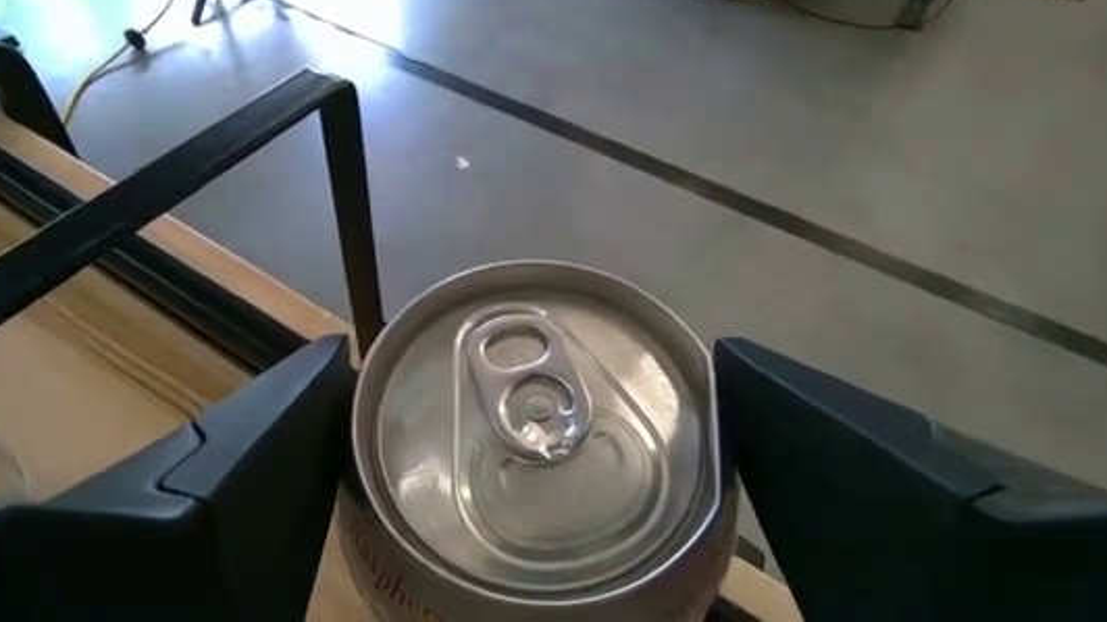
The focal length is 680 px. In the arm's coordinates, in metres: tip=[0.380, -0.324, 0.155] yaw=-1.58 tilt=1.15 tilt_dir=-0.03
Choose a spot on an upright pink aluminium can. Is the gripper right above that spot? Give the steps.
Upright pink aluminium can: pixel (529, 429)
Going straight down, the gripper lands at: (551, 363)
Offset right in the picture ≈ -0.006 m
Offset up in the picture ≈ -0.017 m
Picture right, in the arm's axes = (cos(yaw), sin(yaw)) = (cos(-1.58), sin(-1.58)) = (-0.009, -1.000)
Picture up, in the arm's axes = (-sin(yaw), cos(yaw)) = (1.000, -0.009)
Move = offset right · picture right + offset up · picture up = -0.006 · (-0.009, -1.000) + (-0.017) · (1.000, -0.009) = (-0.017, 0.006) m
New position = tip + move = (0.380, -0.324) + (-0.017, 0.006) = (0.363, -0.318) m
Distance to move = √((-0.017)² + 0.006²) = 0.018 m
Lined up (within 0.02 m)? 0.018 < 0.02, so yes
